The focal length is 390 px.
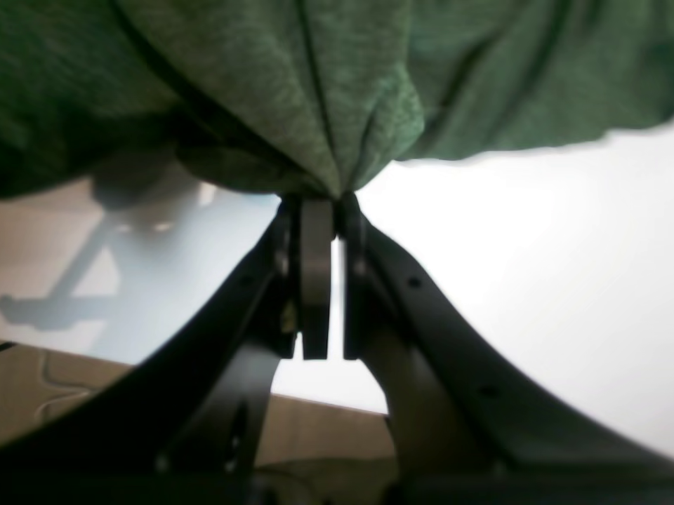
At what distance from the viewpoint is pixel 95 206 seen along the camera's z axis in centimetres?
16.5

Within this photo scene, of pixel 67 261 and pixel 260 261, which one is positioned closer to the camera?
pixel 260 261

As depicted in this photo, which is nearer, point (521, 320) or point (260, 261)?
point (260, 261)

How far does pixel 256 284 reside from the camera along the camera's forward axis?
0.267 ft

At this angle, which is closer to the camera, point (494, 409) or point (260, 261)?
point (494, 409)

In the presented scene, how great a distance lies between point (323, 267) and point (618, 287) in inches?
10.69

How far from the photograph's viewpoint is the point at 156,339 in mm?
200

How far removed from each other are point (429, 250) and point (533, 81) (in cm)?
9.5

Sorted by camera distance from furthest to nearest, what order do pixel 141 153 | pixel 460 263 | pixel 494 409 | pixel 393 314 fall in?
pixel 460 263, pixel 141 153, pixel 393 314, pixel 494 409

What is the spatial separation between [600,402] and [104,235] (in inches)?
15.67

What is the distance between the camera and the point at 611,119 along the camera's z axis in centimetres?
19.3

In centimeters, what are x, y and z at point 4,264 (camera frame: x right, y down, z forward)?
(-14.8, 0.5, 16.6)

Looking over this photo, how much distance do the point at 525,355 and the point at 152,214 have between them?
262 millimetres

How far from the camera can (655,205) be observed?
0.245 meters

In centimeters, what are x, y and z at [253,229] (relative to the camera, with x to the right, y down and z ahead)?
(-4.1, -1.1, 18.7)

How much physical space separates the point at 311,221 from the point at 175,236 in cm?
10.7

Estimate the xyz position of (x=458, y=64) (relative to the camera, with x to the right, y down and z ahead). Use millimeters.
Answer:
(52, -81, 167)

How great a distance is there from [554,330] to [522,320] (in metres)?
0.033

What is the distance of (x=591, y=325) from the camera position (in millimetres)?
285

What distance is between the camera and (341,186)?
111mm

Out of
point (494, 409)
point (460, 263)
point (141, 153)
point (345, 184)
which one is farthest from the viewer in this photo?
point (460, 263)

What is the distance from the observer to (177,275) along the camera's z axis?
0.615 ft

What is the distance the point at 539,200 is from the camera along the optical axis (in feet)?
0.724
